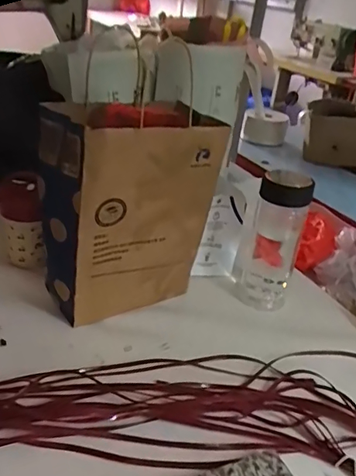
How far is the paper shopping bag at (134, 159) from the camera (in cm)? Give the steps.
Opposite edges: (110, 27), (110, 317)
Real span ≈ 43.1 cm
Span in pixels = 317 - 27 = 290 px
Focal length ≈ 480 px
Distance = focal length × real span / span in pixels = 480 × 43.1 / 290 = 71.3 cm
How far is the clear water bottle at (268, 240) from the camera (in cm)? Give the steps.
Opposite edges: (291, 171), (251, 306)
Real span ≈ 22.2 cm
Span in pixels = √((291 - 251)² + (306 - 171)²) = 141 px
Distance = focal length × real span / span in pixels = 480 × 22.2 / 141 = 75.6 cm
